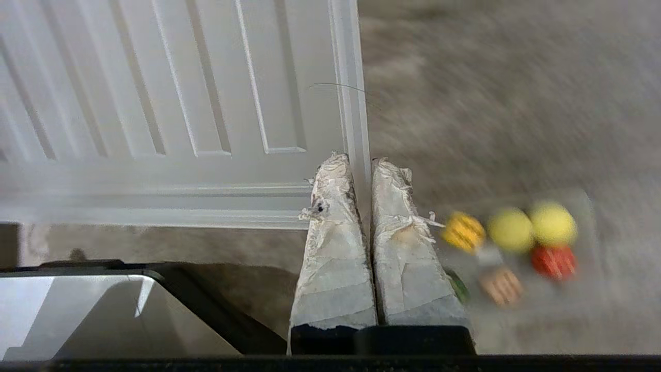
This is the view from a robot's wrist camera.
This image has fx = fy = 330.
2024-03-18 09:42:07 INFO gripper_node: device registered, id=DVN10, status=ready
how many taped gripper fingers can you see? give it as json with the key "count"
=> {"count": 2}
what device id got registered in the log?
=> DVN10
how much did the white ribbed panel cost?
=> can't tell from the photo
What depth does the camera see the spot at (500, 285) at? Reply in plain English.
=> I'd estimate 54.3 centimetres.
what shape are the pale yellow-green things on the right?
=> they're round, like balls.
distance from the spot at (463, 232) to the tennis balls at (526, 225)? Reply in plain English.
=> 10.4 centimetres
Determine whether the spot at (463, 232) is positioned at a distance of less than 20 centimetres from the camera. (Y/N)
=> N
